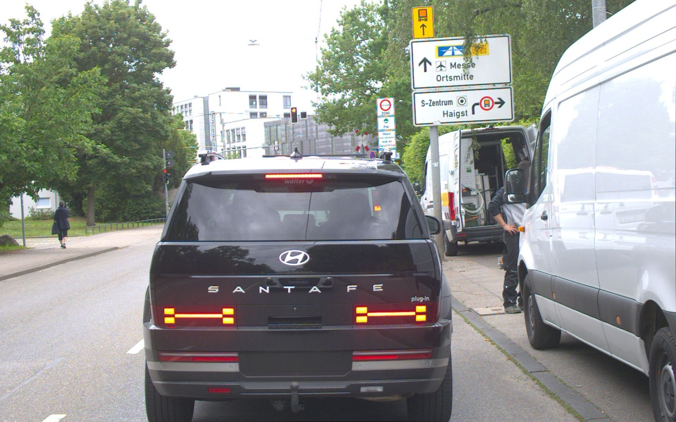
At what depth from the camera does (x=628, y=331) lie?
7.34 meters

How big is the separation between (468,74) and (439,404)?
56.2ft

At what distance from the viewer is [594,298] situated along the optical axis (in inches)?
327

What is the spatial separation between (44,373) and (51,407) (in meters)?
1.54

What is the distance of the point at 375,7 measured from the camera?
6395 cm

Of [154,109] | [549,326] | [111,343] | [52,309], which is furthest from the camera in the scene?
[154,109]

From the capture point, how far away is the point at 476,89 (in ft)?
78.7

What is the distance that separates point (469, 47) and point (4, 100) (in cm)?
1913

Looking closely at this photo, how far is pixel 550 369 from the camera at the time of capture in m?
9.97

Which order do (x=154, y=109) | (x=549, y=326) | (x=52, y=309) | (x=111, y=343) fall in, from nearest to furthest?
(x=549, y=326), (x=111, y=343), (x=52, y=309), (x=154, y=109)

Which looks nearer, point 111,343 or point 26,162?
point 111,343

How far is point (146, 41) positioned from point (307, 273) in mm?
54413

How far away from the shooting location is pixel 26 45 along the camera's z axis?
3684cm

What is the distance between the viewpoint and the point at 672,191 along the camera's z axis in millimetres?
6344

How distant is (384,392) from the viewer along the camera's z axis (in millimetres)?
6649

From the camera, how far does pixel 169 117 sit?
6069cm

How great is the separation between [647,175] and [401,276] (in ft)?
4.96

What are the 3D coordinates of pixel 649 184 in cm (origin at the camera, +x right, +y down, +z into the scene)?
(177, -13, 681)

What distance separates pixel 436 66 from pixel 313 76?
39856 millimetres

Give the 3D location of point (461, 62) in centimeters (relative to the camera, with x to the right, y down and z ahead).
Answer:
(250, -285, 2399)

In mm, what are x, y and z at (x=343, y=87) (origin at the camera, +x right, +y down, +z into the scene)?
(401, -6250, 63516)

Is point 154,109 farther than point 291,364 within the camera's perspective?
Yes

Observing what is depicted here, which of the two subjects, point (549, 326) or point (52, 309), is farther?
point (52, 309)
